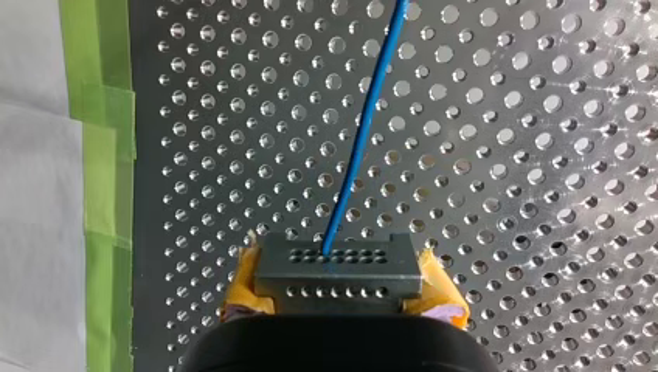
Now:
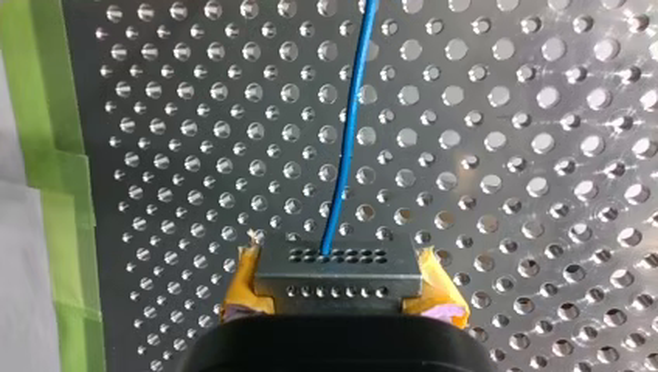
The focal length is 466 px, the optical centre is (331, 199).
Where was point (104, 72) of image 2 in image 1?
[160, 12]
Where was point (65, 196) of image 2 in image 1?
[108, 129]
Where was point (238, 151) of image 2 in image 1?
[282, 96]
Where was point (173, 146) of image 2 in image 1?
[220, 88]
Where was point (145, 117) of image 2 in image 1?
[196, 58]
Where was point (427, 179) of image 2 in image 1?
[453, 132]
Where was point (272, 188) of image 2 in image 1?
[311, 133]
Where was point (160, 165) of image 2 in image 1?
[206, 105]
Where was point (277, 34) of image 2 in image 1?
out of view
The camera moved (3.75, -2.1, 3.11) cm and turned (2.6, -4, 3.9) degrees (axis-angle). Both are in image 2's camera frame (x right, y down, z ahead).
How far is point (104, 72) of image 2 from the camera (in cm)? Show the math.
Match in image 1: (160, 12)
Lens distortion: small
Without the rotation = (160, 12) rotated by (-2.6, 4, -3.9) degrees = (187, 51)
Shift in x = 187 - 104 = 83 px
Pixels from centre = 187 - 331 = -144 px
Depth = (focal length * move right - pixels from centre * move ahead) / shift = (466 * 3.75 - (-144) * 3.11) / 83 = (1747.5 - (-447.84)) / 83 = 2195.34 / 83 = 26.4 cm
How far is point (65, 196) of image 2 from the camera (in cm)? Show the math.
Match in image 1: (108, 129)
Lens distortion: small
Without the rotation = (108, 129) rotated by (-2.6, 4, -3.9) degrees = (144, 166)
Shift in x = 144 - 65 = 79 px
Pixels from centre = 144 - 331 = -187 px
Depth = (focal length * move right - pixels from centre * move ahead) / shift = (466 * 3.75 - (-187) * 3.11) / 79 = (1747.5 - (-581.57)) / 79 = 2329.07 / 79 = 29.5 cm
